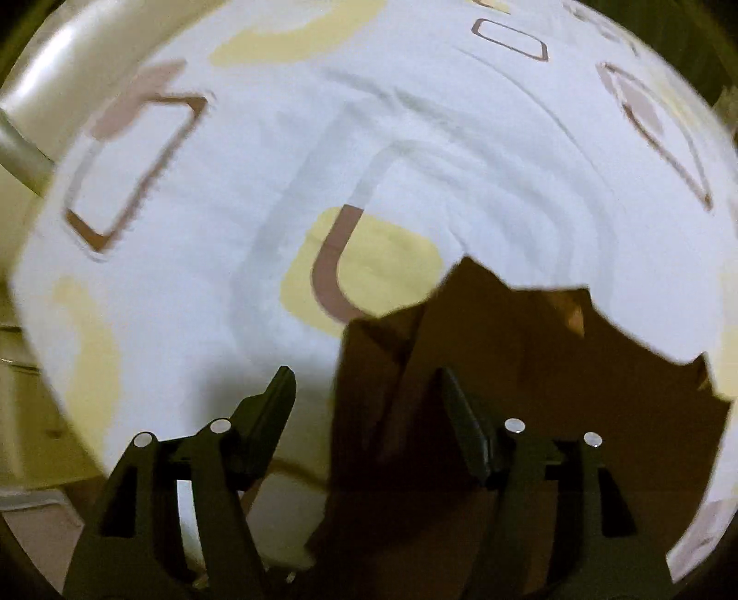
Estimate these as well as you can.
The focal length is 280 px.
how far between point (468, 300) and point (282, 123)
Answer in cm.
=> 22.2 cm
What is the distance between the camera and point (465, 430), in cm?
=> 8.5 cm
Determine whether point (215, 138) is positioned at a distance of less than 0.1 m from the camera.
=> no
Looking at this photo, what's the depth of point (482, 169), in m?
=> 0.197 m
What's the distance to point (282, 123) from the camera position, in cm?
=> 21.9 cm
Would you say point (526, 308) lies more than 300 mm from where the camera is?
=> no
